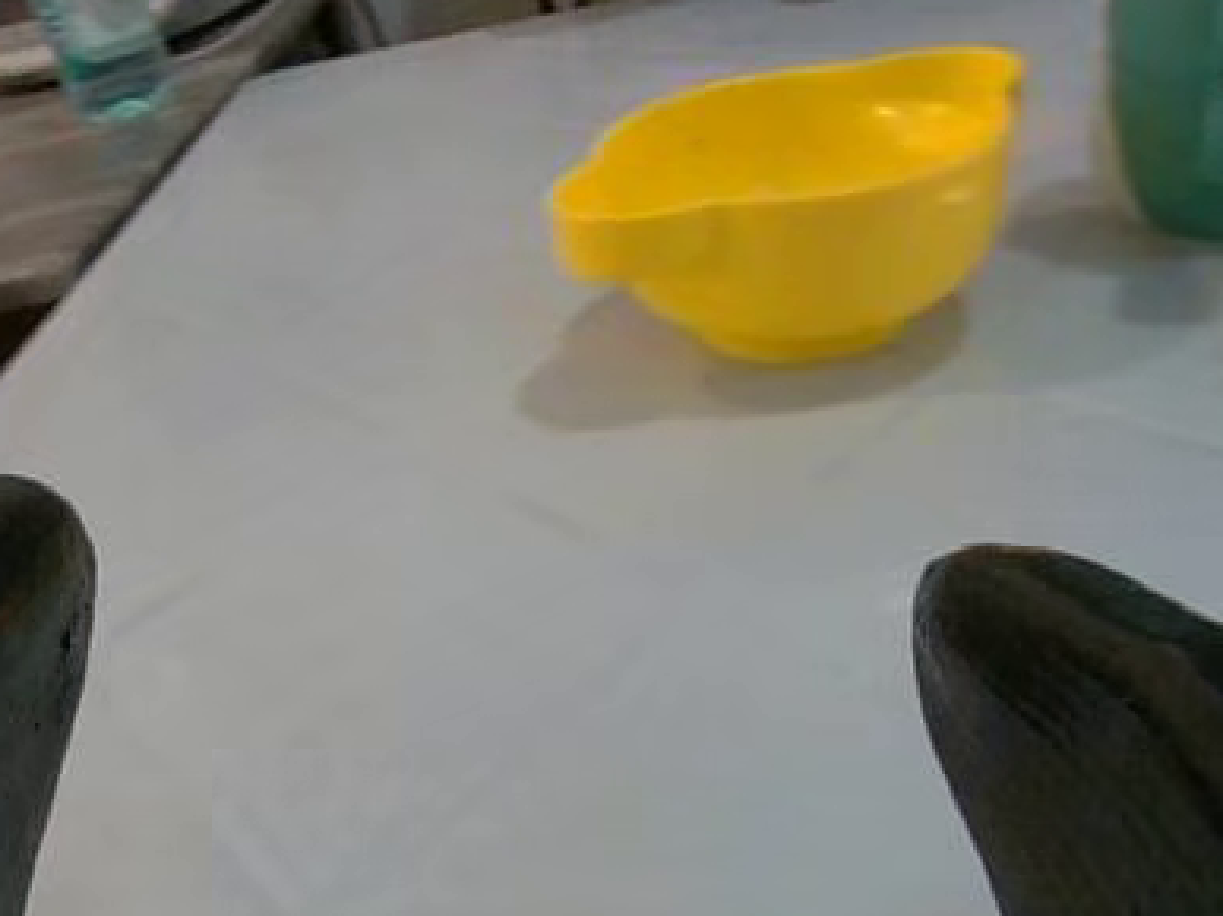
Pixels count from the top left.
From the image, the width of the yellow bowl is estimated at 4.2 in.
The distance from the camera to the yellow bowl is 11.4 in.
